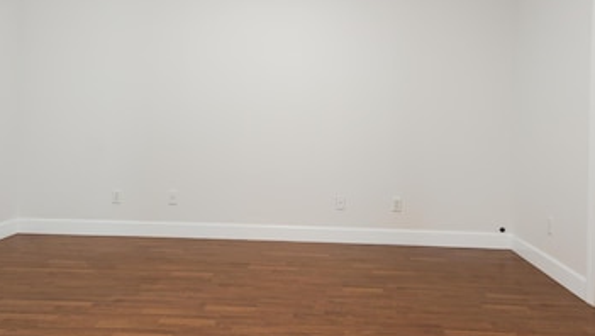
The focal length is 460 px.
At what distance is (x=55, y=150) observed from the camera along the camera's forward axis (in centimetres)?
438

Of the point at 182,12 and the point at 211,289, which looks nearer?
the point at 211,289

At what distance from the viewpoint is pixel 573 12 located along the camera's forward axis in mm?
2962

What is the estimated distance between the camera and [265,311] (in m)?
2.74

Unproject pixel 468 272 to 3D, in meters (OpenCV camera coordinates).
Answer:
(1.26, 0.75, 3.47)

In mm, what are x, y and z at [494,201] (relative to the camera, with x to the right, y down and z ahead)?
(1748, 279, 4108)

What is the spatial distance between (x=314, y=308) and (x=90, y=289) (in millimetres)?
1428

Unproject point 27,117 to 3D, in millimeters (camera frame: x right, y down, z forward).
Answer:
(-2483, -481, 4373)

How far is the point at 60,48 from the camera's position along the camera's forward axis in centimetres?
428

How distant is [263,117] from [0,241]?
2.48 m

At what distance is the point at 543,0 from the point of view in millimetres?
3414

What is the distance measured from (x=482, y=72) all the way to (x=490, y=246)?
5.06 ft

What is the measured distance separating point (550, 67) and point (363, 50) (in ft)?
4.99

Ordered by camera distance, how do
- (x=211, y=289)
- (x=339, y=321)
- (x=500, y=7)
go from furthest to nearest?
(x=500, y=7)
(x=211, y=289)
(x=339, y=321)

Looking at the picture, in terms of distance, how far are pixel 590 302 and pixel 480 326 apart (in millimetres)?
863

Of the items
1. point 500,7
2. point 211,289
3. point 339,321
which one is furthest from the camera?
point 500,7

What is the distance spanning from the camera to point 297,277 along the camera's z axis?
3325mm

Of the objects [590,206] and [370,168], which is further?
[370,168]

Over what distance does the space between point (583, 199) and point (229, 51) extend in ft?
9.90

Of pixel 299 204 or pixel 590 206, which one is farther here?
pixel 299 204

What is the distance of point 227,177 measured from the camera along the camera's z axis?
170 inches

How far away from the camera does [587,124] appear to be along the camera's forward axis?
283 centimetres

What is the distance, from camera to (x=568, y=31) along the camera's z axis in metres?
3.04
